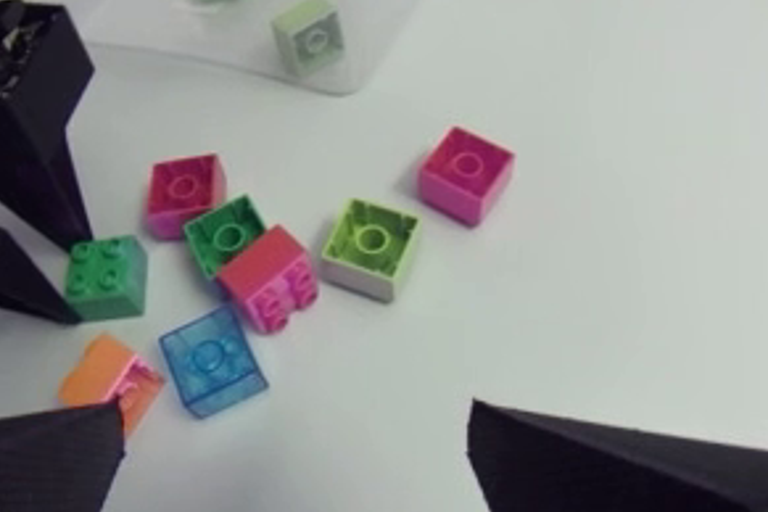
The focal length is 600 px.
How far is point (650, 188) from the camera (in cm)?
25.4
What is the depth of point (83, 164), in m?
0.32
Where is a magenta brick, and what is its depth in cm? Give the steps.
Pixel: (465, 172)
Edges: (425, 158), (496, 193)
Apparent size = √((496 - 425)² + (193 - 158)²) = 79 px
Physical size ≈ 3.5 cm
Distance from the camera = focal length × physical size / apparent size = 600 × 3.5 / 79 = 26.6 cm
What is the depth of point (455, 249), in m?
0.26
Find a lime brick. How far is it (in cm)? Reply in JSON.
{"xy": [370, 249], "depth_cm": 24.8}
